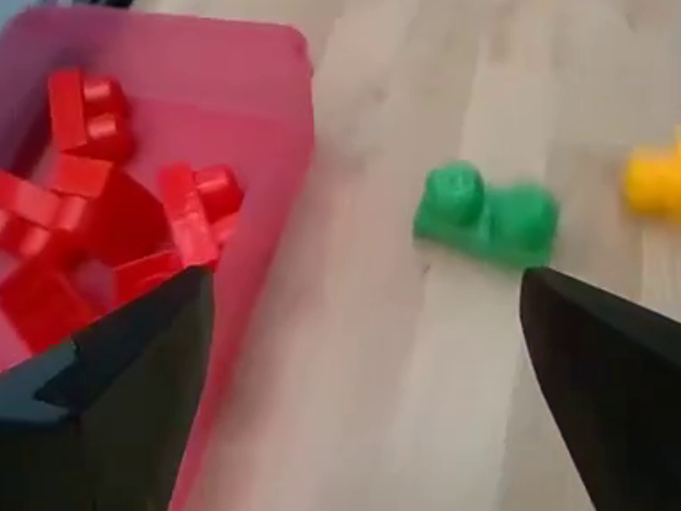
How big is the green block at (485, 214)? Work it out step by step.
Actual size ≈ 6.0 cm
Opposite edges: (423, 195), (553, 236)
Apparent size = √((553 − 423)² + (236 − 195)²) = 136 px
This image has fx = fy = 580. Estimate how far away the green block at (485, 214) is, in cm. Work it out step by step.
Depth = focal length × actual size / apparent size = 580 × 6.0 / 136 = 25.6 cm
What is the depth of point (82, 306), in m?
0.27
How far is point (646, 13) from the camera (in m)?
0.33
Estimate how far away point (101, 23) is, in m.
0.33
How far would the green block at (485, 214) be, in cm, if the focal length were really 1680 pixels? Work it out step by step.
Depth = focal length × actual size / apparent size = 1680 × 6.0 / 136 = 74.1 cm
